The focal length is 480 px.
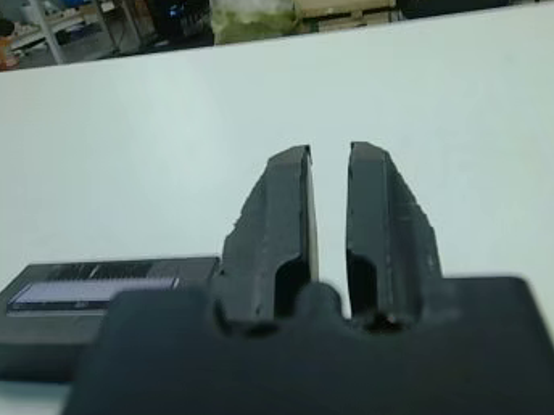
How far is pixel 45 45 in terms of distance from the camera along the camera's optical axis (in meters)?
3.948

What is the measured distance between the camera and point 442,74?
0.439 meters

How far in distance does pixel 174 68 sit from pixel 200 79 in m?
0.084

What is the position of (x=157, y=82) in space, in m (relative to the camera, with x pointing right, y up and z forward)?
(-0.152, 0.160, 0.623)

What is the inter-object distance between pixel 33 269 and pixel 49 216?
114mm

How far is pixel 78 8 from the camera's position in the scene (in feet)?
13.107

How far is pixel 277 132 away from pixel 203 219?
126 millimetres

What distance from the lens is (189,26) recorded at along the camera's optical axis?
3.711 m

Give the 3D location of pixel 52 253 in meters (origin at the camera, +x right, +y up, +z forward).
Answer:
(-0.144, -0.029, 0.330)

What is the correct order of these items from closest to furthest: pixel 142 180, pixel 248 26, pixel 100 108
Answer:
pixel 142 180, pixel 100 108, pixel 248 26

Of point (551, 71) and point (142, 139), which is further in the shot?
point (142, 139)

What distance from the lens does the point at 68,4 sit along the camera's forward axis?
403.2cm

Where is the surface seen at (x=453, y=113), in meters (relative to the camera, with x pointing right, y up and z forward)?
(0.141, 0.076, 0.367)

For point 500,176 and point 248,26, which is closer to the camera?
point 500,176

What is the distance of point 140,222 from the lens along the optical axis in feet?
1.101

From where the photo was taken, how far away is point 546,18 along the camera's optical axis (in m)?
0.514

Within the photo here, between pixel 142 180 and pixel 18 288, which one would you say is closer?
pixel 18 288

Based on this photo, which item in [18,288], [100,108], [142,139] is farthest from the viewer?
[100,108]

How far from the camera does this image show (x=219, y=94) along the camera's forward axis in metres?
0.533

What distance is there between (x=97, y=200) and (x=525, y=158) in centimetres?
30.9

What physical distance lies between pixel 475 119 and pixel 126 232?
263mm

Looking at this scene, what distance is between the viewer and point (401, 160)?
32.4cm

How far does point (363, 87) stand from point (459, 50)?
123mm
